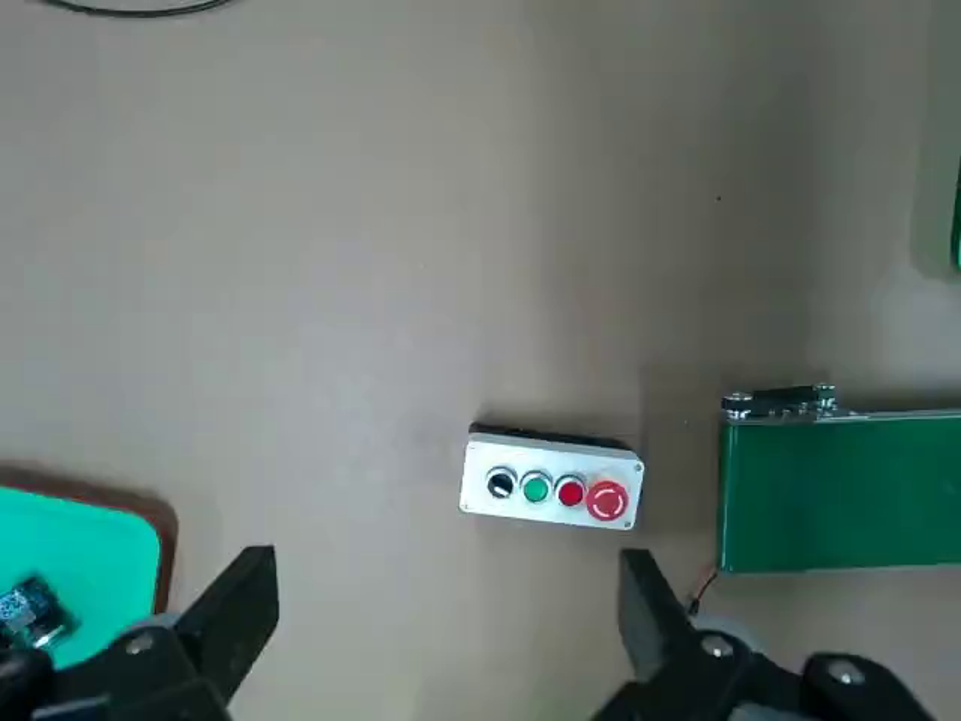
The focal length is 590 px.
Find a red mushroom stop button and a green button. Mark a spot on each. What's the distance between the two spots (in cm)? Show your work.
Red mushroom stop button: pixel (608, 499), depth ≈ 53.9 cm
Green button: pixel (535, 487), depth ≈ 54.7 cm
Gap in the image plane ≈ 6.8 cm
Depth gap = 54.7 - 53.9 = 0.8 cm
Distance = sqrt(gap in the image plane^2 + depth gap^2) = sqrt(6.8^2 + 0.8^2) = 6.8 cm
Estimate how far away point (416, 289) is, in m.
0.591
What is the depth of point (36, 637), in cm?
61.5
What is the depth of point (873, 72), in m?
0.559
